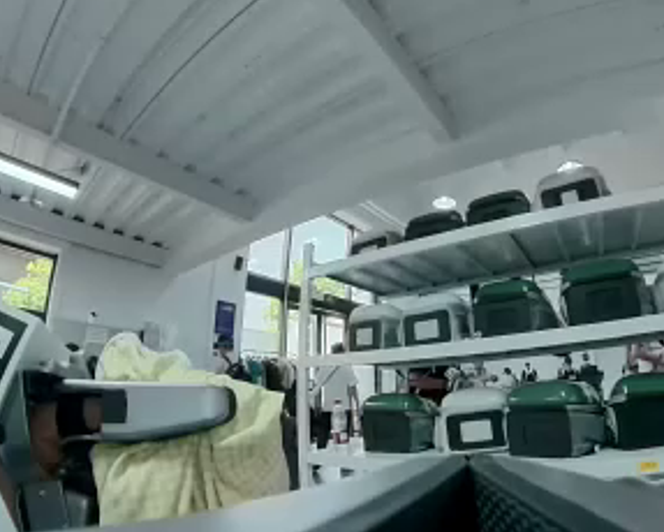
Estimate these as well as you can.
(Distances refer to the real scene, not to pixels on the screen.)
Input: Checking: how far is pixel (551, 98) from pixel (470, 216)?
Output: about 3.3 feet
Input: What is the depth value of pixel (551, 98)?
Output: about 5.3 feet
Input: is pixel (470, 216) behind pixel (220, 218) depth-wise
(Y/N)
Output: N
Input: Which is nearer to us in this shot, pixel (359, 158) or pixel (285, 324)?
Output: pixel (359, 158)
Input: camera to pixel (524, 255) distance pls
Output: about 4.5 feet
Input: How far off is pixel (264, 139) from whoever took this picture?
Output: about 8.2 feet
